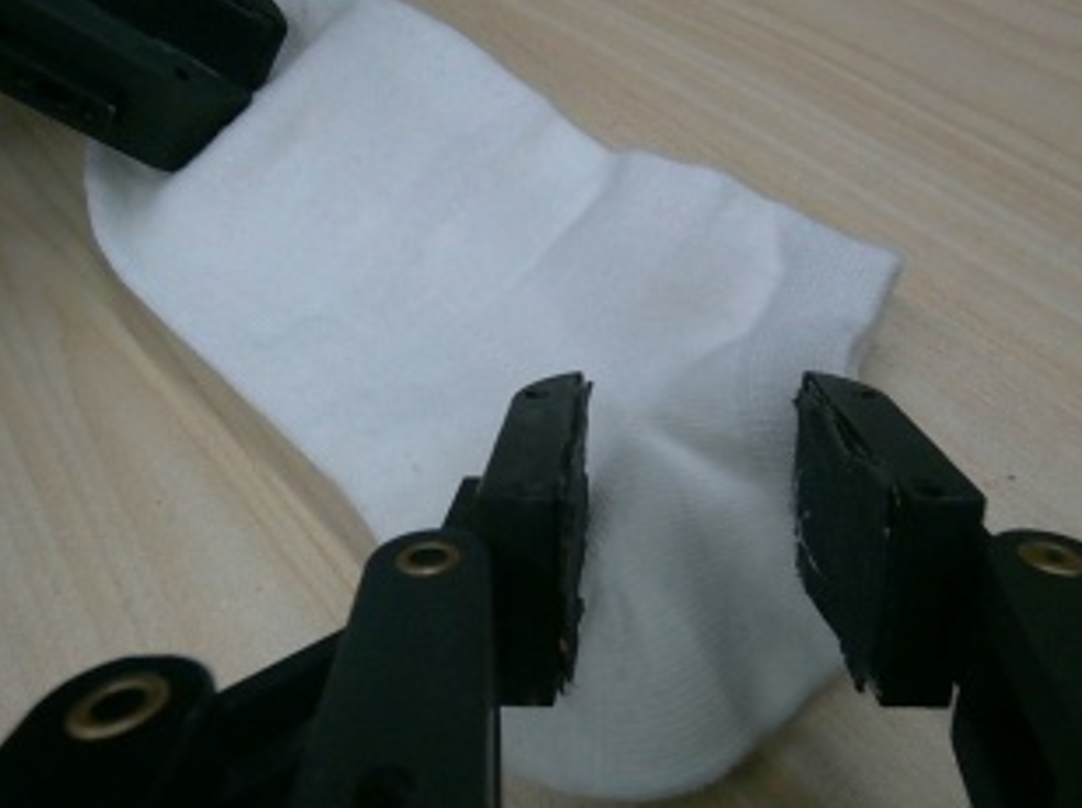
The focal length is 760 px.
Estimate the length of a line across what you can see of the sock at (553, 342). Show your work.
True span ≈ 8.1 cm
Edge pixels: (352, 501), (749, 190)
Span in the image = √((749 − 352)² + (501 − 190)²) = 504 px
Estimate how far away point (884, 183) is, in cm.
14.9
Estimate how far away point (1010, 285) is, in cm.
13.5
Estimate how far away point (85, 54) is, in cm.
13.6
